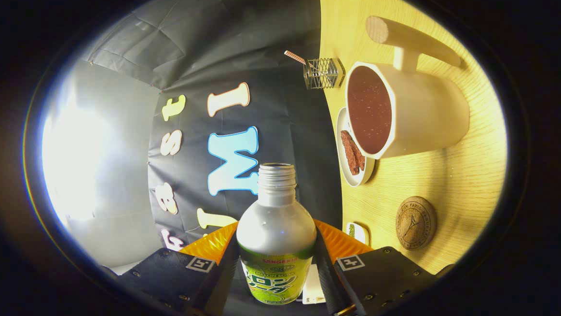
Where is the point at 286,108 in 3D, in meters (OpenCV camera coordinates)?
(0.028, -0.262, 0.699)

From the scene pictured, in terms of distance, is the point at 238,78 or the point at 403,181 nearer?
the point at 403,181

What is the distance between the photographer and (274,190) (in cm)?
10.4

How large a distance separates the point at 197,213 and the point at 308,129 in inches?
29.72

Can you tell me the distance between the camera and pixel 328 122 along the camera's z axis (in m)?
0.65

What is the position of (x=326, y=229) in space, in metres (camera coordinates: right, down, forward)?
(0.038, 0.067, 0.115)

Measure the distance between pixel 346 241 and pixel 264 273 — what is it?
6.9 centimetres

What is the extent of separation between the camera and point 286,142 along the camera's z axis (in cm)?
67.3

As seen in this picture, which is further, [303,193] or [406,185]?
[303,193]

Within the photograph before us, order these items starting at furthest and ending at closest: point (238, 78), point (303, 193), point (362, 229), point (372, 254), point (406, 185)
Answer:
point (238, 78), point (303, 193), point (362, 229), point (406, 185), point (372, 254)

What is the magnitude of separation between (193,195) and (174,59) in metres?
1.02

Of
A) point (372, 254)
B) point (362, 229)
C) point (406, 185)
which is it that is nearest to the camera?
point (372, 254)

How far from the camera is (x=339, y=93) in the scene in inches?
18.47

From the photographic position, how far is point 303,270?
3.92 inches

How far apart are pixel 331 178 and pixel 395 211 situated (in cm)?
40.9

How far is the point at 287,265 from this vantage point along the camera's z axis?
0.293 feet

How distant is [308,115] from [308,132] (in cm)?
8.9

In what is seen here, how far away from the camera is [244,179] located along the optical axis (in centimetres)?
68.5

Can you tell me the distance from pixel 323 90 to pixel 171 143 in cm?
98.9

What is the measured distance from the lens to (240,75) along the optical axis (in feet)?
2.65

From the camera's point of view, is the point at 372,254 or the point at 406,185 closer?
the point at 372,254

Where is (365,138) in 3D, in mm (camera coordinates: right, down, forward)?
(65, -17, 109)

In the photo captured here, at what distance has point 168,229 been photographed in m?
0.80
